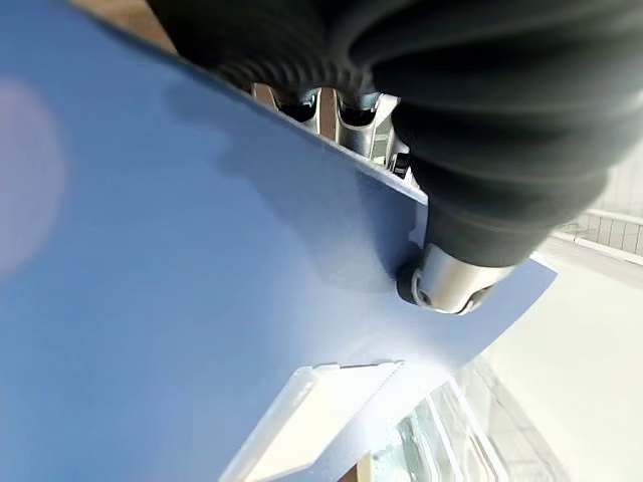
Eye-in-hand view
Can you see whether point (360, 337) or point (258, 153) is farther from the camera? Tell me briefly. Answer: Point (360, 337) lies farther out.
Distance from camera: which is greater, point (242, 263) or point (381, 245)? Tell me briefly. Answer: It would be point (381, 245).
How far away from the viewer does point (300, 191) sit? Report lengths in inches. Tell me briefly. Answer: It's 3.9 inches away.
